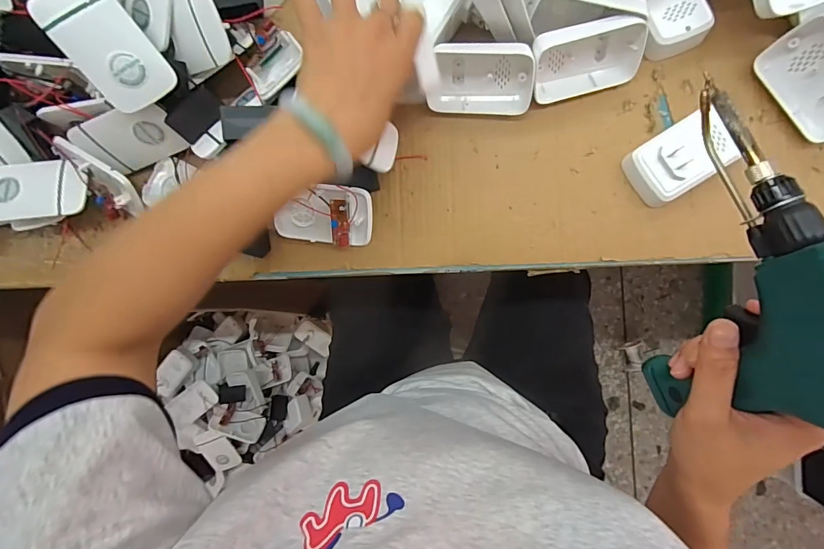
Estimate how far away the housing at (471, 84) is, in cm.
38.1
